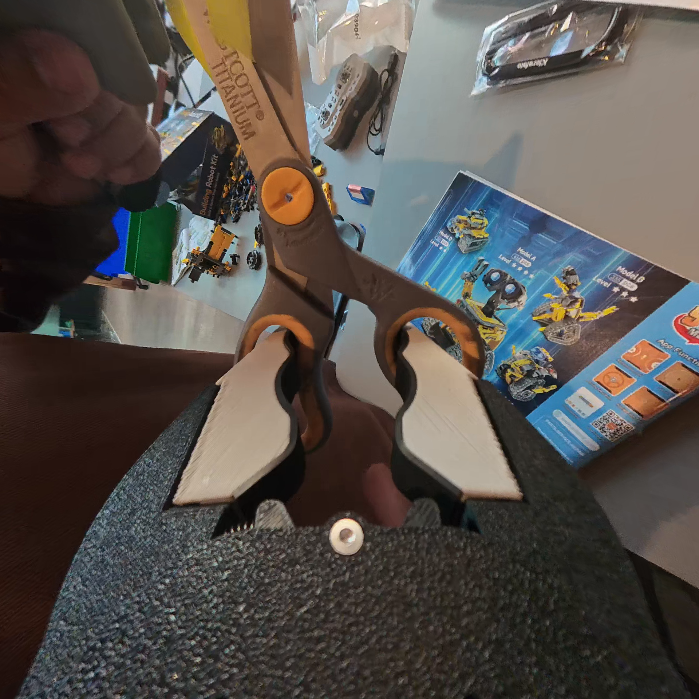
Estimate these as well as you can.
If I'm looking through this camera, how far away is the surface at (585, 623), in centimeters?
4.3 centimeters
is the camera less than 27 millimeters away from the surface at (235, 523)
no
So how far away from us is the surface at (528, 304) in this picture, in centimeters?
18.3 centimeters
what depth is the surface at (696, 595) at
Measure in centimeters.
30.1 centimeters
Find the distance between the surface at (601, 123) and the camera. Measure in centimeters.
16.6 centimeters
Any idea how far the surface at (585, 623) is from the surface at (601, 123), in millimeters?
234 millimeters
